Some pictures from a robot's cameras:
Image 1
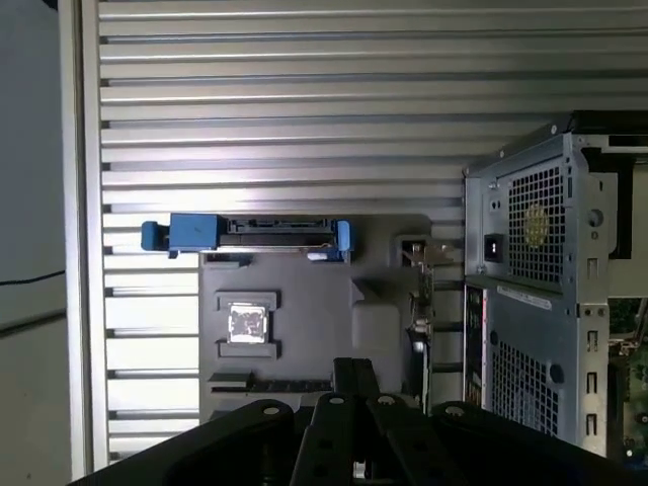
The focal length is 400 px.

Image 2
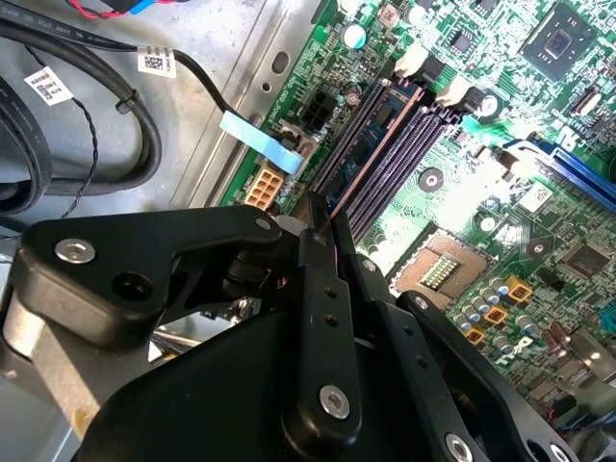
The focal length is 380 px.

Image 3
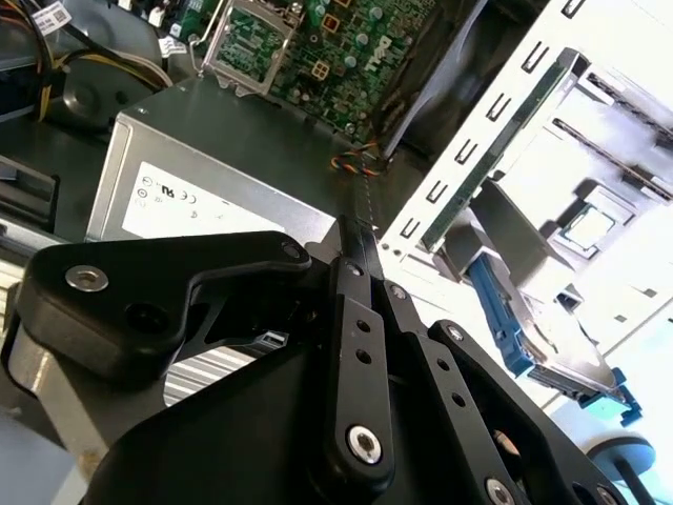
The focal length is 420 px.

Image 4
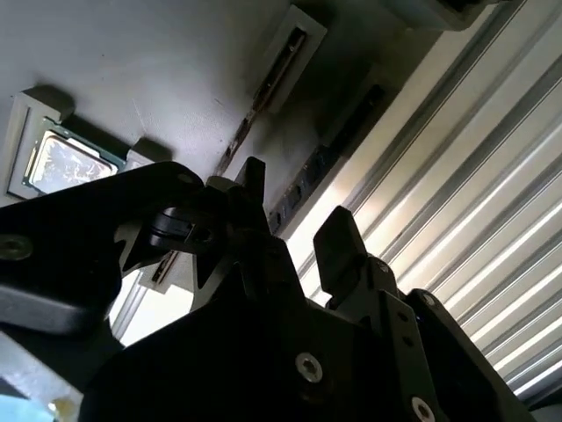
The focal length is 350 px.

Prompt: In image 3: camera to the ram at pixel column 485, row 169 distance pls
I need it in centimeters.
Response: 28.4

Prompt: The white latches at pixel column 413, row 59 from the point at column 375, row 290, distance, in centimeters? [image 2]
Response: 8.6

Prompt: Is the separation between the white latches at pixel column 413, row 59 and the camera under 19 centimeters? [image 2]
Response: yes

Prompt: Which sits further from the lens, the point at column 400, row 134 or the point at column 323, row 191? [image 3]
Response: point at column 323, row 191

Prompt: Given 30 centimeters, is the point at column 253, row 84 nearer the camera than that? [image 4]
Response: yes

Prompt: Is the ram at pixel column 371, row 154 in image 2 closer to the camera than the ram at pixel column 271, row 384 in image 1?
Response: yes

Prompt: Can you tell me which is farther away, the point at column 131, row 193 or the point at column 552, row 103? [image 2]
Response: point at column 131, row 193

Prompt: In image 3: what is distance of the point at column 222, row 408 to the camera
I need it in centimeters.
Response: 6.5

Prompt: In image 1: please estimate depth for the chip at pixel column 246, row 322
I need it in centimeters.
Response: 35.8

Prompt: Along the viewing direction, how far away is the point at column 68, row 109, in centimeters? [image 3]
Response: 33.4

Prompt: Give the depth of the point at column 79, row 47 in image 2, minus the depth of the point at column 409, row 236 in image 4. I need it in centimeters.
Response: -5.9

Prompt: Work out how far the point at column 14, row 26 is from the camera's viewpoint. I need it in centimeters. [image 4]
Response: 13.7

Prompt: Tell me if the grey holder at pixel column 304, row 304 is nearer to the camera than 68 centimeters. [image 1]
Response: yes

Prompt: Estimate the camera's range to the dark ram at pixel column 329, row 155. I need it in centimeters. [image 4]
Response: 14.7

